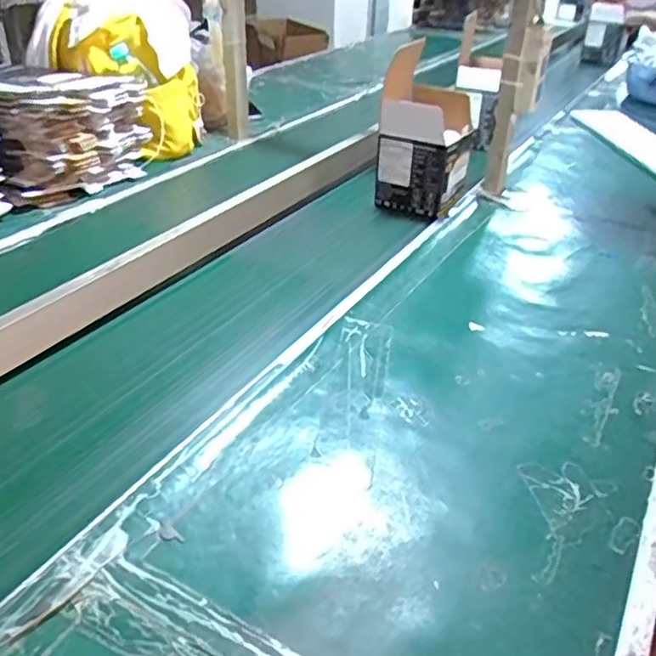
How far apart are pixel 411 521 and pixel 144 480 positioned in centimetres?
23.9

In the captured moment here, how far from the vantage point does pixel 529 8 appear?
1066 millimetres

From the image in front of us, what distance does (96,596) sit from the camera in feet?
1.633

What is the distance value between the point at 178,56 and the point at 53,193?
435 mm

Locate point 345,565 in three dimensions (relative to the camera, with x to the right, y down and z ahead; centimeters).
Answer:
(1.4, 18.8, 52.7)

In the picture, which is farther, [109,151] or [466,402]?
[109,151]

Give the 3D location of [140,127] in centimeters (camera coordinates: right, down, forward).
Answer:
(-36.0, -38.5, 127.7)

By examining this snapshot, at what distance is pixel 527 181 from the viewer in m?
1.281

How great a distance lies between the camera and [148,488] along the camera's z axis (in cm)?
58.5

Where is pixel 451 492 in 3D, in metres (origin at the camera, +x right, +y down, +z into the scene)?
(0.112, 0.149, 0.603)

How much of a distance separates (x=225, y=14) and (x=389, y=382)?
1.004 metres

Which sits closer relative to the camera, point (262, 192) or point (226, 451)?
point (226, 451)

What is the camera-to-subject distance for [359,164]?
3.859 feet

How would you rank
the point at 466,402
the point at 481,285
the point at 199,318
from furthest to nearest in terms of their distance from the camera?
the point at 481,285
the point at 199,318
the point at 466,402

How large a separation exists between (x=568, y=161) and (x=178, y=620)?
4.256 feet

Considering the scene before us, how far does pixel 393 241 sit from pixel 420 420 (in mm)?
460

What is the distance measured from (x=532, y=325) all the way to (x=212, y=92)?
1022 millimetres

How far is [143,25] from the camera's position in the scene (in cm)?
129.8

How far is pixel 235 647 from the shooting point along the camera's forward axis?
0.466 m

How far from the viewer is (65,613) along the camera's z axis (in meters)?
0.487

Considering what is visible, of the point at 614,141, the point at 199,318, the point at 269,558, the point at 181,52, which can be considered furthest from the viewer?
the point at 614,141

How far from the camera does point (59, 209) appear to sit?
3.710 ft

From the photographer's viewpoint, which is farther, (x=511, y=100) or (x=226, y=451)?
(x=511, y=100)
